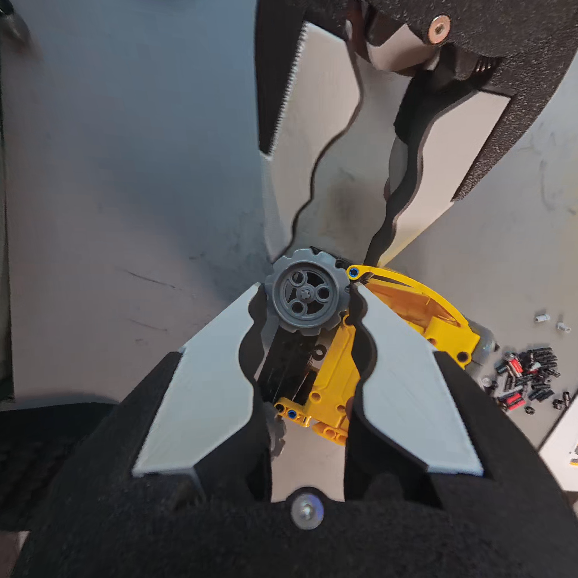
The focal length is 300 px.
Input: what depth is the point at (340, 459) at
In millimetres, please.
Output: approximately 288 millimetres
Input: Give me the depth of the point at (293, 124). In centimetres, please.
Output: approximately 11.4 centimetres
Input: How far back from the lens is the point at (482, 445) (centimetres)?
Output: approximately 6.0 centimetres
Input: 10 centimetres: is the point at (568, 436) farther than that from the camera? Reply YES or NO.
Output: YES
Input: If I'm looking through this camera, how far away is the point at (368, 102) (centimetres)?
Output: approximately 19.4 centimetres
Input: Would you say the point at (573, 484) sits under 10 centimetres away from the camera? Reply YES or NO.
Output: NO
